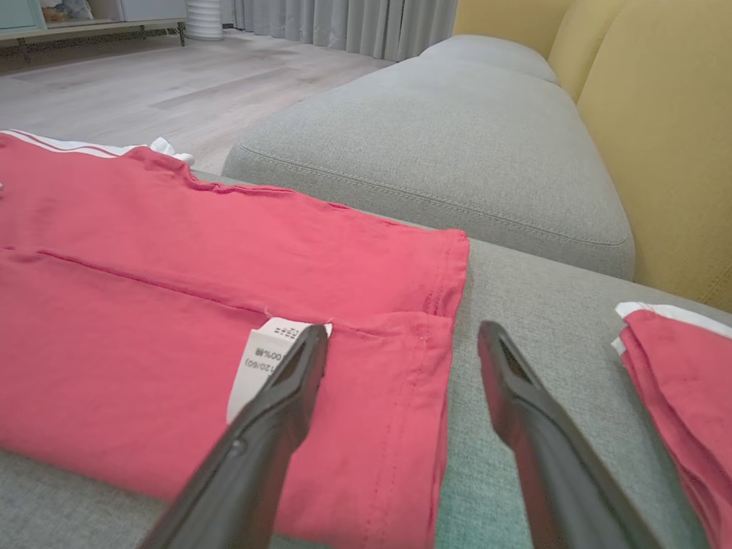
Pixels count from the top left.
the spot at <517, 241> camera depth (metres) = 0.417
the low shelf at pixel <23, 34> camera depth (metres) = 1.755
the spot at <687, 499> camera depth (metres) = 0.130
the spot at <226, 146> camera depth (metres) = 1.381
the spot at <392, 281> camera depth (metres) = 0.209
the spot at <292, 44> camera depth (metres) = 3.280
